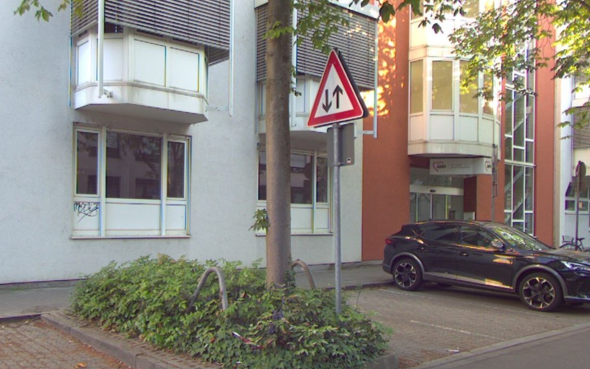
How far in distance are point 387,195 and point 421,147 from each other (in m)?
1.78

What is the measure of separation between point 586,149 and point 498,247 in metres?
17.7

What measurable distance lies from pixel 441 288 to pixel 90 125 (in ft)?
26.5

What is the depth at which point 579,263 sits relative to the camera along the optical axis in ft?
34.7

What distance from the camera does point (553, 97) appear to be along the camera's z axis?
26.1m

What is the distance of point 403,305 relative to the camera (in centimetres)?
979

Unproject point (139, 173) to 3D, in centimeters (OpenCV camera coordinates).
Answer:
(-418, -31, 1438)

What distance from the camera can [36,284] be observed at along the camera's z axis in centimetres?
931

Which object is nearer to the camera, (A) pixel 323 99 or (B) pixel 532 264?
(A) pixel 323 99

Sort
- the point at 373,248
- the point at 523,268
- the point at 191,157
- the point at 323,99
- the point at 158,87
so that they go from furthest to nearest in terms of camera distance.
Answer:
the point at 373,248, the point at 191,157, the point at 523,268, the point at 158,87, the point at 323,99

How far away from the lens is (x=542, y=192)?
25567 millimetres

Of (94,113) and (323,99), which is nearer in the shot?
(323,99)

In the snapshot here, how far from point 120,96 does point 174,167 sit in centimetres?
441

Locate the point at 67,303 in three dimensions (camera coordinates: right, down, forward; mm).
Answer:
(-3110, 1562, 7104)

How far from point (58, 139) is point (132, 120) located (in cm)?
163

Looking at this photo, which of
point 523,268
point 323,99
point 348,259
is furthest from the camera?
point 348,259

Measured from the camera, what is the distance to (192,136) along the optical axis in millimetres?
11987

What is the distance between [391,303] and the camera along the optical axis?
9.99 meters

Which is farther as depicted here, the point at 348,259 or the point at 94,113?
the point at 348,259

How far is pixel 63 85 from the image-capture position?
9861 mm

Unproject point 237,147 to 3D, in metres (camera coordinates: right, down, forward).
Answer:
(-1.38, -0.83, 12.92)

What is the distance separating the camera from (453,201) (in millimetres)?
21871

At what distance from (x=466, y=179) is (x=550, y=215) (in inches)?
260
